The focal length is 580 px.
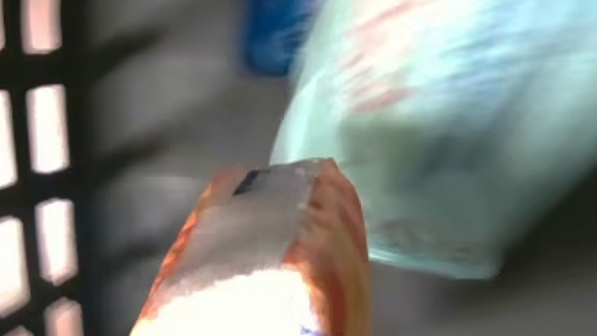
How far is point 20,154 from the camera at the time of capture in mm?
161

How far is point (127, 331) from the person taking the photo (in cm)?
20.9

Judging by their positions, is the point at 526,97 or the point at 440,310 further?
the point at 440,310

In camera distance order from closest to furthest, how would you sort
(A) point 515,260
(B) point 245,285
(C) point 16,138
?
(B) point 245,285, (C) point 16,138, (A) point 515,260

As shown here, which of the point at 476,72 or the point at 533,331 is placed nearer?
the point at 476,72

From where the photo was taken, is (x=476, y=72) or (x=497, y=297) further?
(x=497, y=297)

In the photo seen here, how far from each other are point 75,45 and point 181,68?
1.27 inches

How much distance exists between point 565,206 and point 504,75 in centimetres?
4.9

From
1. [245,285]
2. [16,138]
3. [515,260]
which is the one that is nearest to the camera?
[245,285]

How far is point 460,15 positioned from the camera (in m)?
0.158

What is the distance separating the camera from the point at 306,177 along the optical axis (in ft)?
0.308

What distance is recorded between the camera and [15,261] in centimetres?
16.1

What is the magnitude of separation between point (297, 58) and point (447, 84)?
43 mm

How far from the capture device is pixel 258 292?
0.220 feet

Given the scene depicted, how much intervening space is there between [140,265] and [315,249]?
5.68 inches

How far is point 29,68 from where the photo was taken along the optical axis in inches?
6.39

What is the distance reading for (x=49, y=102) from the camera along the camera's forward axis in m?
0.171

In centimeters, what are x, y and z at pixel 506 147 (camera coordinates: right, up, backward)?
(5.9, 0.6, -16.6)

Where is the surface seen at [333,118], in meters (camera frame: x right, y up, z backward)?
(0.010, 0.014, -0.168)

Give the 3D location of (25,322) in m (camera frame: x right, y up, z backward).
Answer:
(-0.081, -0.046, -0.166)

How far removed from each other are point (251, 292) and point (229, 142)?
0.128 meters

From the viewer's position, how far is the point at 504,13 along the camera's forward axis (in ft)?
0.513

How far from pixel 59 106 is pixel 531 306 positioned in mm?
162
